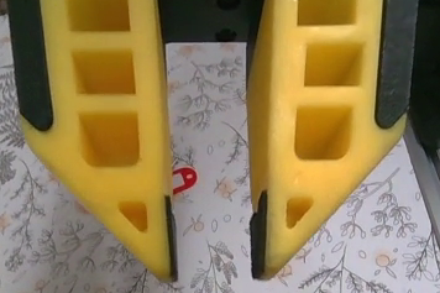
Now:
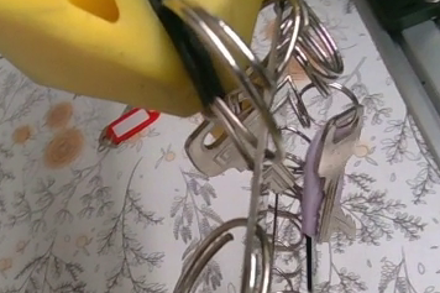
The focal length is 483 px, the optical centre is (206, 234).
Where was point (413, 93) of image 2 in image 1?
[439, 212]
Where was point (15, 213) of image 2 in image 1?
[40, 250]
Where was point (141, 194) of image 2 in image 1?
hidden
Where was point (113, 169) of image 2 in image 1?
hidden
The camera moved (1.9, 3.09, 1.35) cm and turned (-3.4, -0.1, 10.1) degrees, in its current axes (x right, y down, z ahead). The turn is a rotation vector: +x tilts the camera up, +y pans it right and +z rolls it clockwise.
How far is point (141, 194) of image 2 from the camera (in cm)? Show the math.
Match in image 1: hidden, so can't triangulate
Depth by eye ~ 35.1 cm
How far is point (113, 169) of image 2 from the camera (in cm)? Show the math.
Match in image 1: hidden, so can't triangulate
Depth by eye ~ 37.1 cm
